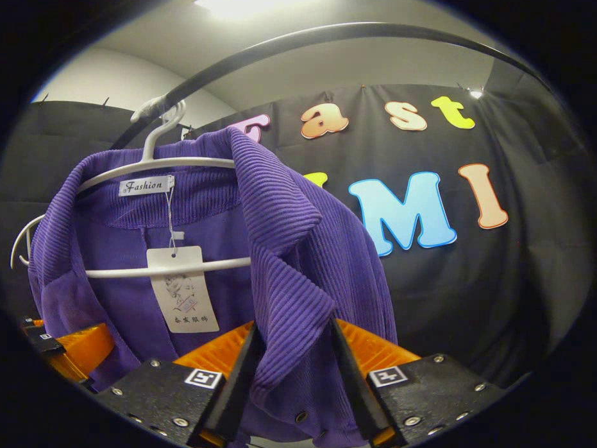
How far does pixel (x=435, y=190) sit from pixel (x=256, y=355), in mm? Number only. 785
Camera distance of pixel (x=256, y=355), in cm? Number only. 9.8
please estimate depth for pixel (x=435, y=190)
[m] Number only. 0.628
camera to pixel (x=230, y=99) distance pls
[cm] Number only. 209.9
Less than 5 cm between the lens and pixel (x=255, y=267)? no
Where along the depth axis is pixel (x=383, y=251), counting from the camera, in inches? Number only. 25.3
